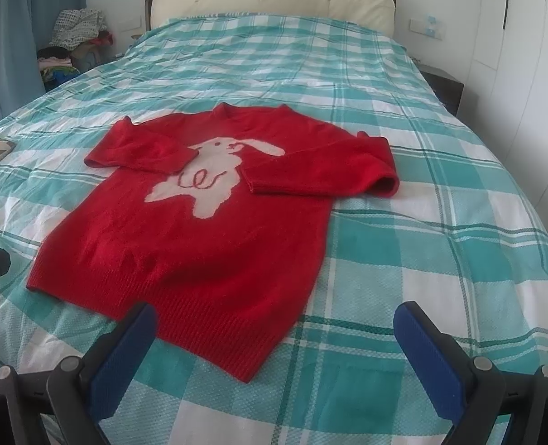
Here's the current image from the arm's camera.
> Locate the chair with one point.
I can't see the chair here.
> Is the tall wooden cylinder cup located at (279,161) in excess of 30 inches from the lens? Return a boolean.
I can't spot any tall wooden cylinder cup.
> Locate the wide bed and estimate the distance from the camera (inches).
(428,228), 13.0 inches
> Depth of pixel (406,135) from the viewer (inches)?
19.3 inches.
